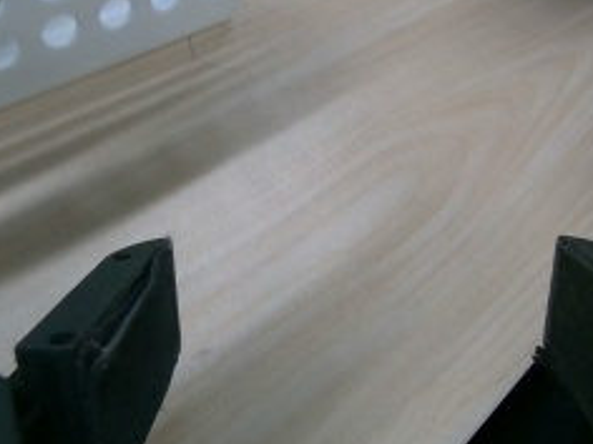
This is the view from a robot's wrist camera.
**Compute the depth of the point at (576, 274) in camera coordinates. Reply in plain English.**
Approximately 8.5 centimeters.

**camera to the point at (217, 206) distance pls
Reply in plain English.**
About 14.8 centimeters.

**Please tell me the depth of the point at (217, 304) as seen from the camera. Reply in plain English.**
I'd say 13.5 centimeters.

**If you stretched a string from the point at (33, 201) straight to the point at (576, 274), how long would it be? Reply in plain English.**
Around 12.1 centimeters, point to point.

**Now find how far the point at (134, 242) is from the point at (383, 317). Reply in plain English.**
Roughly 6.7 centimeters in a straight line.

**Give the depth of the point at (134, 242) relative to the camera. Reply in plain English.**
13.8 centimeters, roughly.

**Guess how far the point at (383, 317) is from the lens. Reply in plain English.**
It's 14.4 centimeters away.

